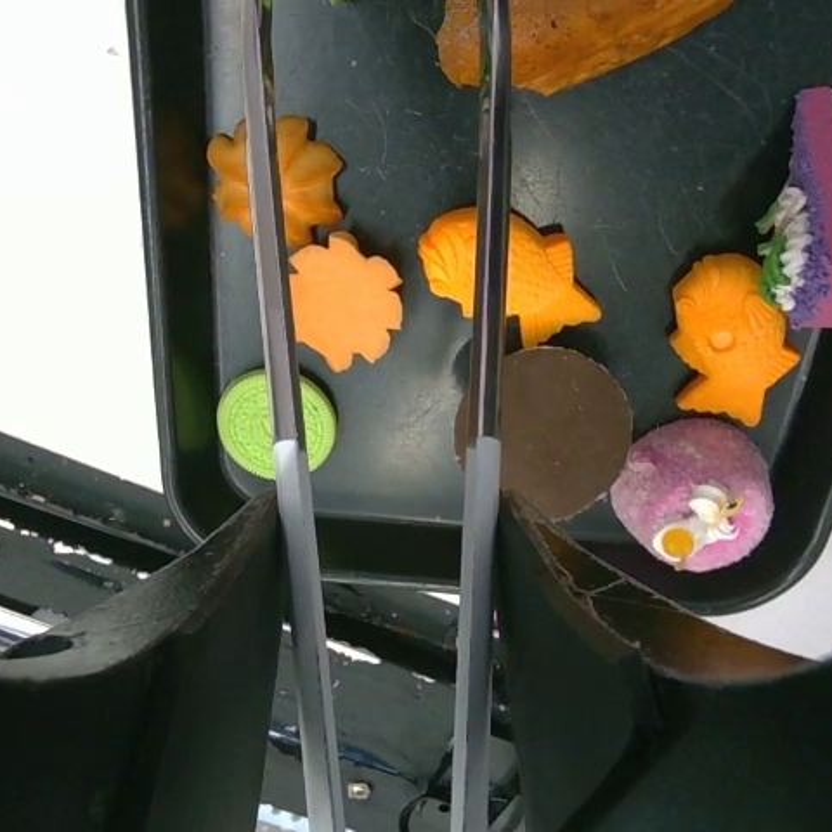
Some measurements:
Which way does the green disc at pixel x=245, y=408 slide in the picture if it's pulled toward the pink round cake, left or right?
Answer:
right
Suppose a hand passes sideways just in front of the lens, blocking the brown disc at pixel x=565, y=408 later than the green disc at pixel x=245, y=408. From which side, left or right, did it enter?
Answer:
left
